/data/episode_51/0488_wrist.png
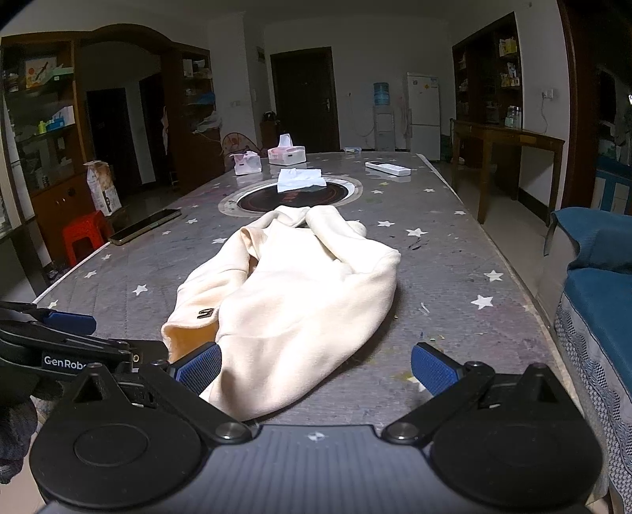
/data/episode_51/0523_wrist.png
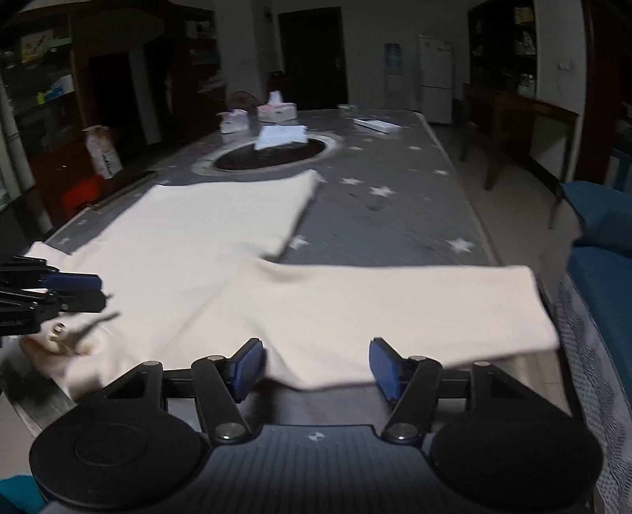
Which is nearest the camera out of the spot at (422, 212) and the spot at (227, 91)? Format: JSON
{"result": "spot at (422, 212)"}
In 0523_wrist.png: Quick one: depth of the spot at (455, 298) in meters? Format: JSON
{"result_m": 0.19}
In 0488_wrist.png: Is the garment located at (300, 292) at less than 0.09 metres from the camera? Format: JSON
{"result": false}
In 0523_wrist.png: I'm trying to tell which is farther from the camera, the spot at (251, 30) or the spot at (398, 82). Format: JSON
{"result": "spot at (398, 82)"}
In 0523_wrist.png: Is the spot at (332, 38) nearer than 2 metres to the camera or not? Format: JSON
{"result": false}
